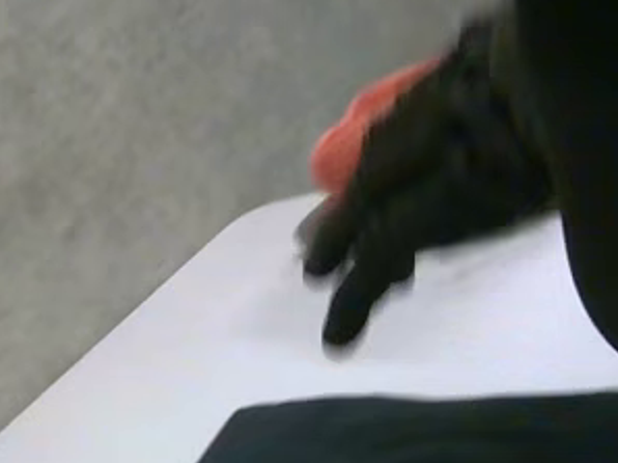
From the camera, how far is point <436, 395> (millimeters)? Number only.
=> 471
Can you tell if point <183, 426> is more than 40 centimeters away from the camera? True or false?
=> True
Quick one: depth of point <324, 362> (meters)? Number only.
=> 0.559
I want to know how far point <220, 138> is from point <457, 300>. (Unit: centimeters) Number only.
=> 50.2
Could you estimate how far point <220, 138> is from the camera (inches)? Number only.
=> 39.0
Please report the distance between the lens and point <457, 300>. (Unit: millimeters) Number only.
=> 561
